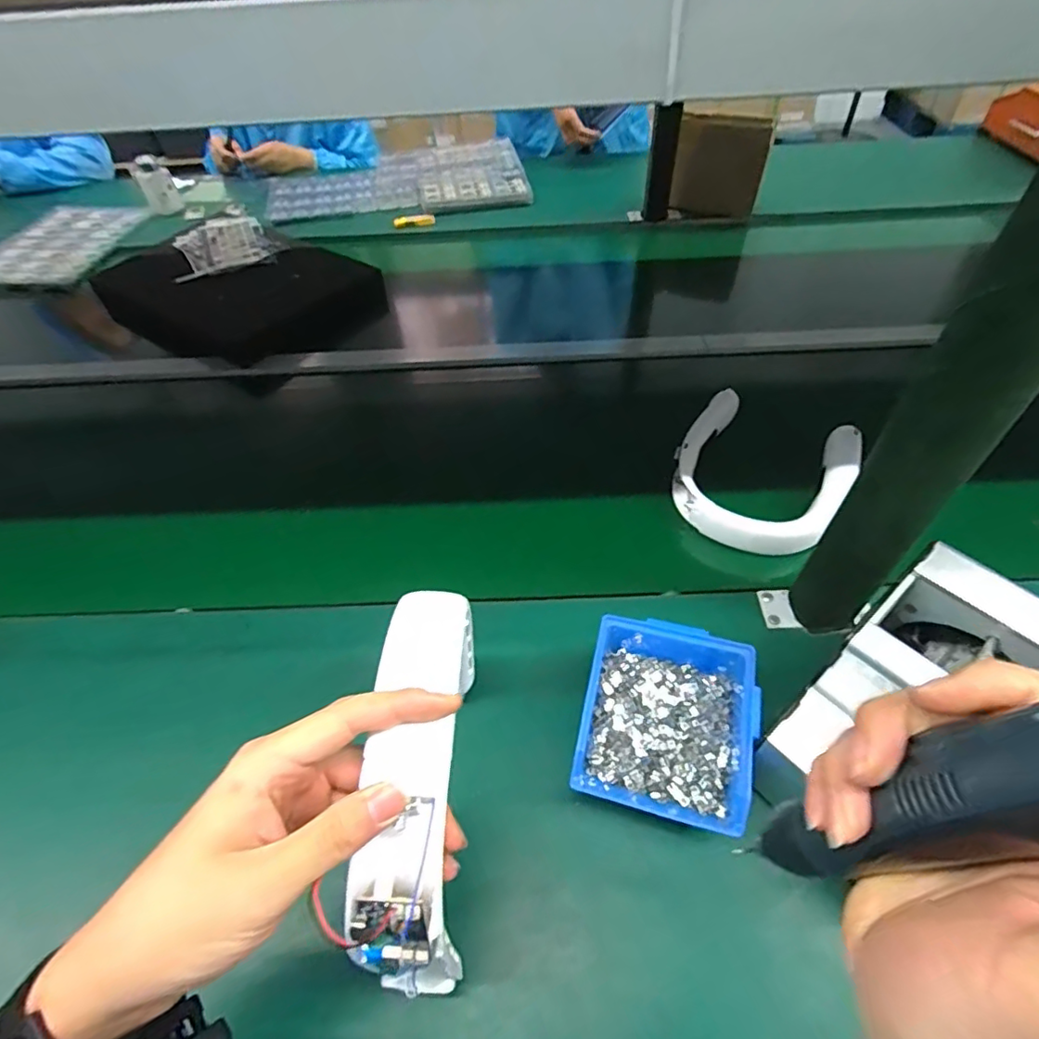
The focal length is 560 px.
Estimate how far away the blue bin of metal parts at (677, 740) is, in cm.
43.6
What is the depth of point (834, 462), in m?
0.598
